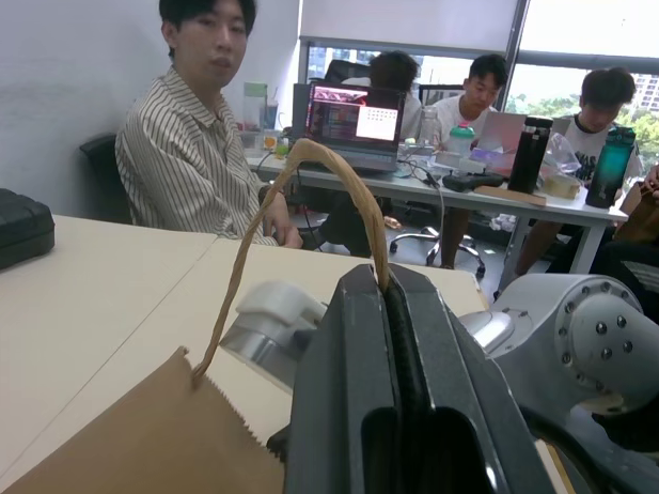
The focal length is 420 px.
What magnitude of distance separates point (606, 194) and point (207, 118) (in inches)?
41.83

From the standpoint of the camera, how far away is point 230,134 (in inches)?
44.83

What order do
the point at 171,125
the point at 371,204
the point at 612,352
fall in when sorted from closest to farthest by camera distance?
the point at 371,204 → the point at 612,352 → the point at 171,125

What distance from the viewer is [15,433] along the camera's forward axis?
1.163 ft

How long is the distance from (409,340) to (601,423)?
0.746 ft

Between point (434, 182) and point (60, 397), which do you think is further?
point (434, 182)

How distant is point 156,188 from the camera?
1076 mm

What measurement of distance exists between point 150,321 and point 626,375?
47.6 cm

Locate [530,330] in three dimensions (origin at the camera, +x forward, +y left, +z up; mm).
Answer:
(209, -99, -41)

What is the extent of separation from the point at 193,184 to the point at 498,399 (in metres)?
1.06

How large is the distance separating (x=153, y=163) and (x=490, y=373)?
1110 millimetres

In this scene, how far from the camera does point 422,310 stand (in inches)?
2.87

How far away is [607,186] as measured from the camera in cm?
111.4

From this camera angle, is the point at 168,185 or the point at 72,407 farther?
the point at 168,185

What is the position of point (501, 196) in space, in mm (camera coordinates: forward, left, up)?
(1198, -486, 146)

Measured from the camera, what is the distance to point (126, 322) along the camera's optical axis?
507mm

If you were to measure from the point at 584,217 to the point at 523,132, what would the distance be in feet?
0.94

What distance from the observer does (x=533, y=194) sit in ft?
4.09

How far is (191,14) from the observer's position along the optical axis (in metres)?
0.92

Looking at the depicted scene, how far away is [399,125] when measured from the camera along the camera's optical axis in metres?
1.39

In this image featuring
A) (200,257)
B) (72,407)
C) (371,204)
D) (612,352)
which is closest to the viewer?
(371,204)

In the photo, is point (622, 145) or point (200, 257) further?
point (622, 145)

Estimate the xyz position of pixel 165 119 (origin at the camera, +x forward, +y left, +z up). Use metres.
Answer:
(1.008, 0.396, 0.308)
